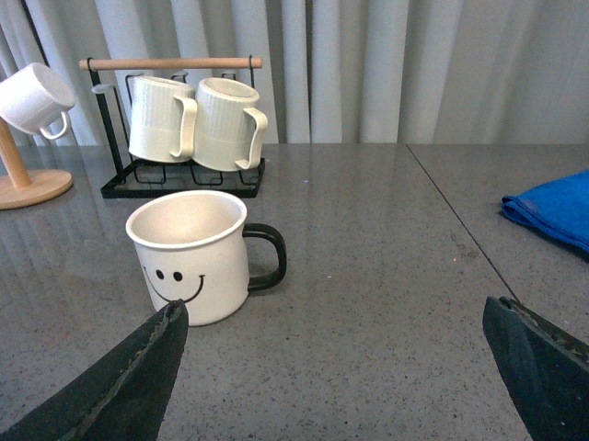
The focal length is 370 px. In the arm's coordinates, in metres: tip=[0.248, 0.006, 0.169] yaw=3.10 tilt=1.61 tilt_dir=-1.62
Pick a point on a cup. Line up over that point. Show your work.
Cup: pixel (187, 234)
Going straight down, the gripper lands: below the picture
Error right in the picture: about -0.115 m
Error up in the picture: about 0.228 m
Picture right, in the arm's axes = (cos(yaw), sin(yaw)) = (cos(3.10), sin(3.10)) = (-0.999, 0.042)
Picture up, in the arm's axes = (-sin(yaw), cos(yaw)) = (-0.042, -0.999)
Move = error right * picture right + error up * picture up = -0.115 * (-0.999, 0.042) + 0.228 * (-0.042, -0.999) = (0.105, -0.233) m
Target = tip + move = (0.248, 0.006) + (0.105, -0.233) = (0.353, -0.227) m
Distance to move = sqrt(0.105^2 + (-0.233)^2) = 0.256 m
Lined up before moving (within 0.02 m)? 0.256 >= 0.02, so no
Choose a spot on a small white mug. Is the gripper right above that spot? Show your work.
Small white mug: pixel (230, 130)
Going straight down, the gripper lands: below the picture
Error right in the picture: about -0.090 m
Error up in the picture: about 0.380 m
Picture right, in the arm's axes = (cos(yaw), sin(yaw)) = (cos(3.10), sin(3.10)) = (-0.999, 0.042)
Picture up, in the arm's axes = (-sin(yaw), cos(yaw)) = (-0.042, -0.999)
Move = error right * picture right + error up * picture up = -0.090 * (-0.999, 0.042) + 0.380 * (-0.042, -0.999) = (0.074, -0.383) m
Target = tip + move = (0.248, 0.006) + (0.074, -0.383) = (0.322, -0.377) m
Distance to move = sqrt(0.074^2 + (-0.383)^2) = 0.390 m
Lined up (within 0.02 m)? 0.390 >= 0.02, so no
